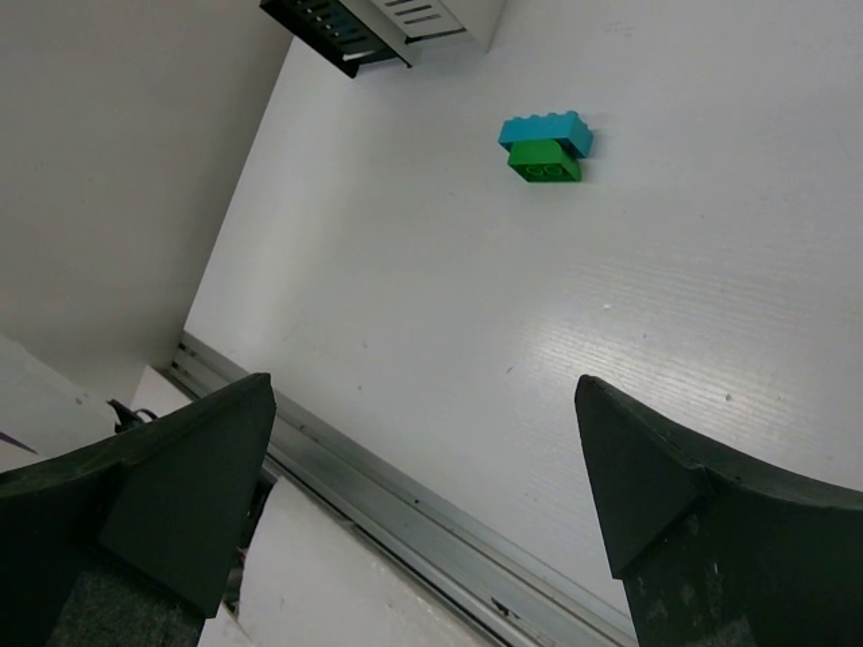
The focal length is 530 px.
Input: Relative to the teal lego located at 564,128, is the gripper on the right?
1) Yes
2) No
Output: 2) No
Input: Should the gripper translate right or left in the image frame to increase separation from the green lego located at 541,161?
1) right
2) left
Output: 2) left
